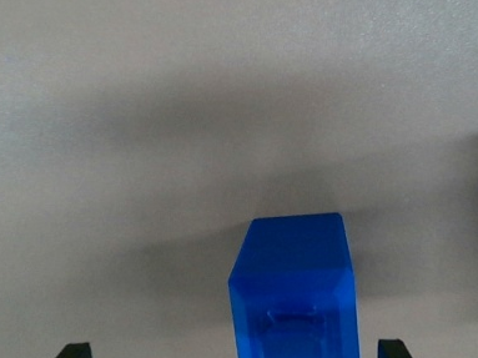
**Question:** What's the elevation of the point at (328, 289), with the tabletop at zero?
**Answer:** 0.073 metres

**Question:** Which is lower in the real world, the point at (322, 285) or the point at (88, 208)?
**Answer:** the point at (88, 208)

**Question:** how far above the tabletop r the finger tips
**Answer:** 0.089 metres

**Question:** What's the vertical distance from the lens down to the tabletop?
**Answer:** 0.229 metres

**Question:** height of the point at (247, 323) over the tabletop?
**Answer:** 0.073 metres

